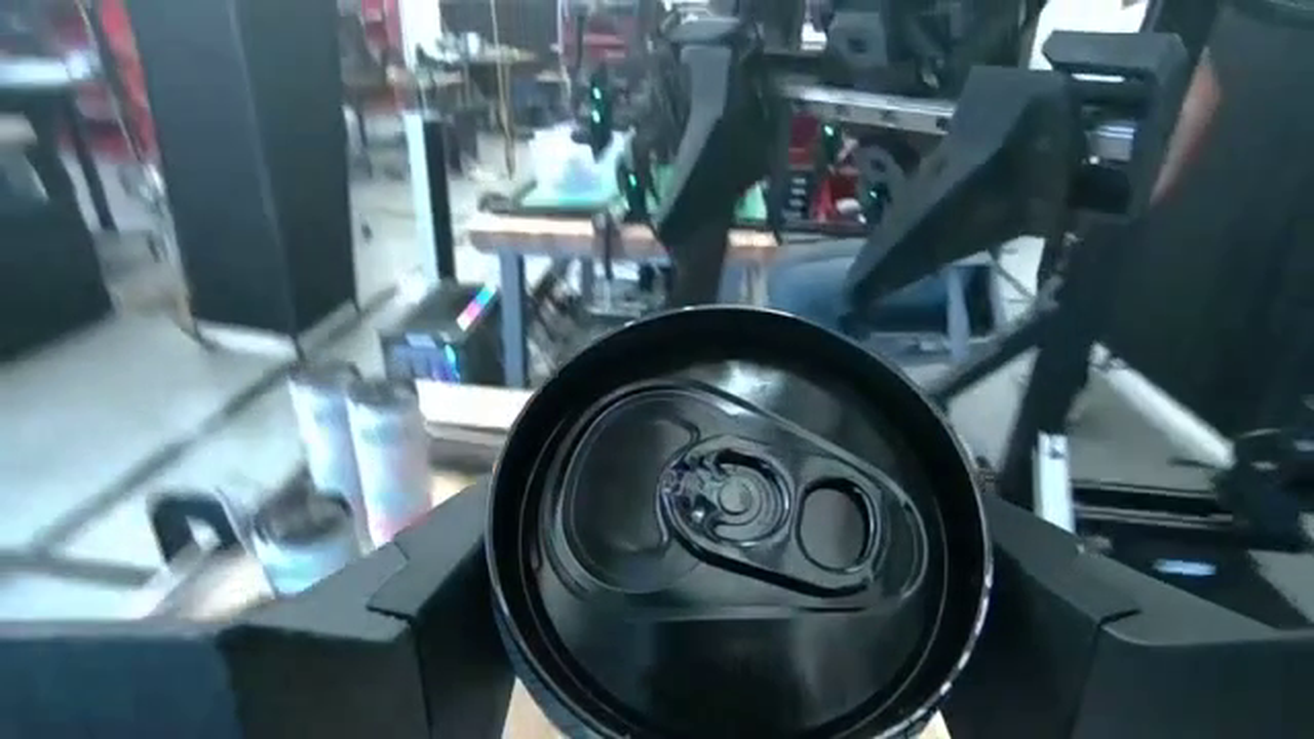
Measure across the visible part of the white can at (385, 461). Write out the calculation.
True size: about 5.6 cm
Edge pixels: (357, 466), (428, 454)
Apparent size = sqrt((428 - 357)^2 + (466 - 454)^2) = 72 px
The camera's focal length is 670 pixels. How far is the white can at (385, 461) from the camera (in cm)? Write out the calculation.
Depth = focal length * true size / apparent size = 670 * 5.6 / 72 = 52.1 cm
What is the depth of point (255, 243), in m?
2.691
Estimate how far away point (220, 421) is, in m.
2.338
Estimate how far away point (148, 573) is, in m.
1.679
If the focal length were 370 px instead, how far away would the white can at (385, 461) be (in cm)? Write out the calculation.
Depth = focal length * true size / apparent size = 370 * 5.6 / 72 = 28.8 cm
